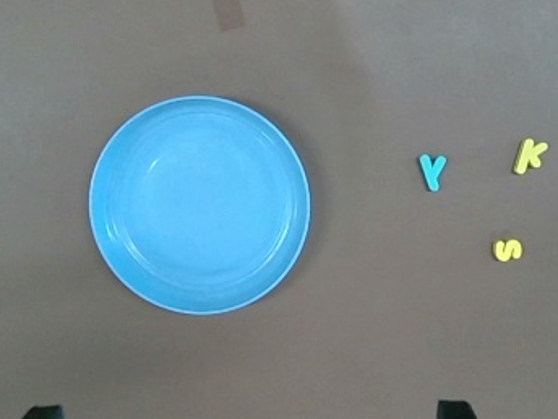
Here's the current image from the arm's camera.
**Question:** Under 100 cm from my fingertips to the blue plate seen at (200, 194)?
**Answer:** yes

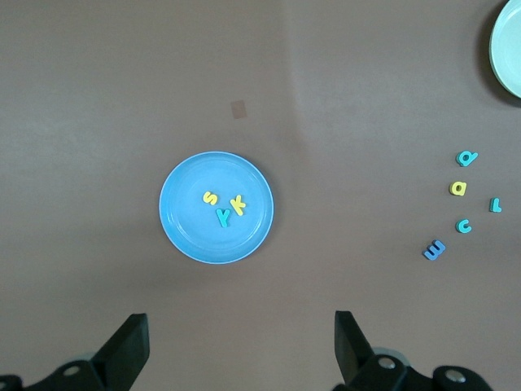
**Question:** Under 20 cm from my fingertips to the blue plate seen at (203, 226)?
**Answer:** no

